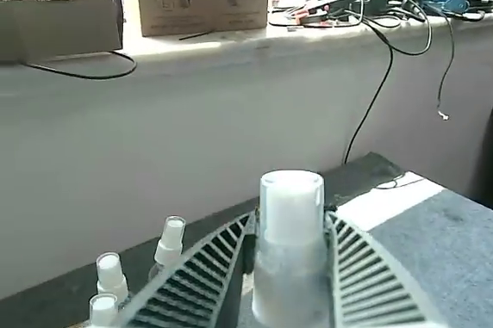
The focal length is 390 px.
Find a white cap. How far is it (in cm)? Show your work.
Location: (169, 245)
Opposite edges: (161, 238), (182, 244)
Size in pixels = sqrt((182 - 161)**2 + (244 - 238)**2) = 22 px
True size ~ 2.0 cm
Distance from the camera = focal length * true size / size in pixels = 390 * 2.0 / 22 = 35.5 cm
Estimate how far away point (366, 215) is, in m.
0.608
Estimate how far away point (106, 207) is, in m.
0.484
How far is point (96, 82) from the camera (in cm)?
41.7
